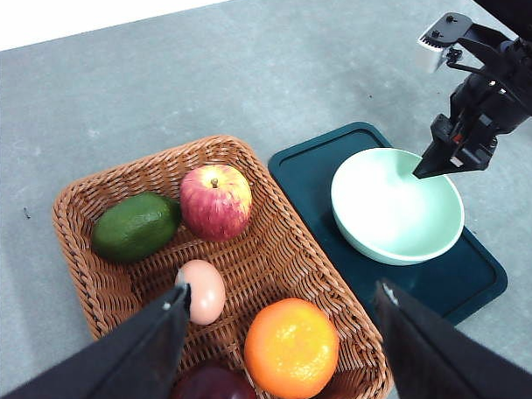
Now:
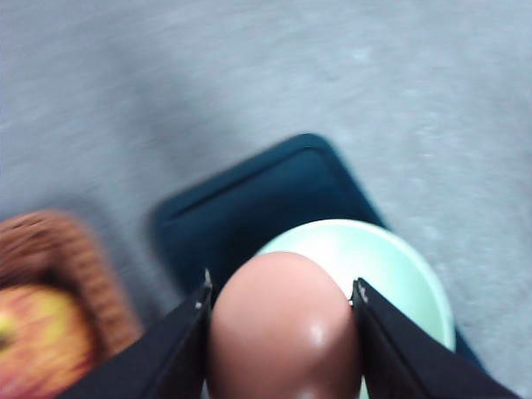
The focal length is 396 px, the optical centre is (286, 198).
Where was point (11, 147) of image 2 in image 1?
[182, 123]
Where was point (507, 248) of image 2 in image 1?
[494, 190]
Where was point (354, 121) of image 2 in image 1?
[387, 118]
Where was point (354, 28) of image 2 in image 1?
[382, 71]
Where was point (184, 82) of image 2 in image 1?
[280, 95]
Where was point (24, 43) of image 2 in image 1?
[184, 72]
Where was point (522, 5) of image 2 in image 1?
hidden
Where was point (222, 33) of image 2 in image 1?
[301, 71]
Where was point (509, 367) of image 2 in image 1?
[503, 255]
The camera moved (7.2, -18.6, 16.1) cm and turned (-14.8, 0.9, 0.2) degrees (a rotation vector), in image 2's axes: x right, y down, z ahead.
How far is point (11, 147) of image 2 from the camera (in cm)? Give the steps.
Same point in image 1: (182, 123)
Lens distortion: small
With the camera's turn undone = (182, 123) rotated by (14.8, -0.9, -0.2) degrees = (165, 9)
Shift in x = 165 - 11 = 154 px
Pixels from centre = 165 - 286 = -121 px
Depth = (focal length · move right - pixels from centre · move ahead) / shift = (396 · 7.2 - (-121) · 16.1) / 154 = (2851.2 - (-1948.1)) / 154 = 4799.3 / 154 = 31.2 cm
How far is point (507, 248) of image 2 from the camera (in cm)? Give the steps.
Same point in image 1: (494, 190)
Lens distortion: small
With the camera's turn undone = (494, 190) rotated by (14.8, -0.9, -0.2) degrees = (494, 85)
Shift in y = 85 - 248 = -163 px
Pixels from centre = 85 - 198 = -113 px
Depth = (focal length · move down - pixels from centre · move ahead) / shift = (396 · (-18.6) - (-113) · 16.1) / (-163) = (-7365.6 - (-1819.3)) / (-163) = -5546.3 / (-163) = 34.0 cm
